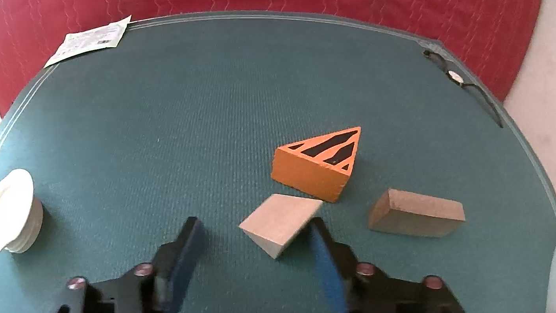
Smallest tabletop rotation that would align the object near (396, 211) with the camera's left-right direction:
9°
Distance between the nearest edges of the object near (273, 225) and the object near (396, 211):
1.3 in
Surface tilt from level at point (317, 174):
90°
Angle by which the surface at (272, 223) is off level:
30°
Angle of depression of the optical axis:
50°
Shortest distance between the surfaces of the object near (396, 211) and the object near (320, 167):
0.8 in
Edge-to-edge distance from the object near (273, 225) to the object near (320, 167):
0.4 in
